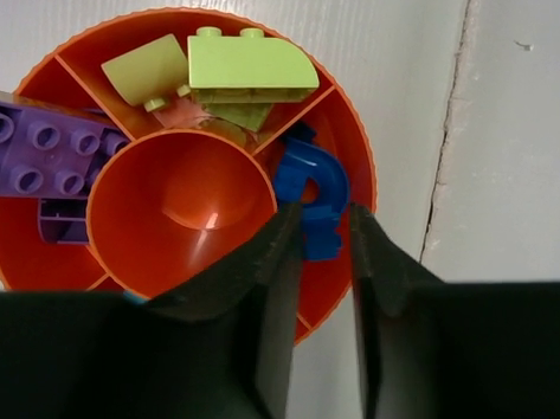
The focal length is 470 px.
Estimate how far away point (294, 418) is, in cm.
29.7
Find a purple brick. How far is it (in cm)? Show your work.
Location: (31, 149)
Opposite edges: (40, 196), (45, 104)
Apparent size = sqrt((45 - 40)^2 + (196 - 104)^2) = 92 px
Physical size ≈ 3.3 cm
Depth = focal length * physical size / apparent size = 470 * 3.3 / 92 = 16.9 cm
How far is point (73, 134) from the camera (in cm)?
16.5
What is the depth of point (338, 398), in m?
0.302
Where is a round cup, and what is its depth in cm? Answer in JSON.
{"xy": [184, 194], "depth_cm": 24.2}
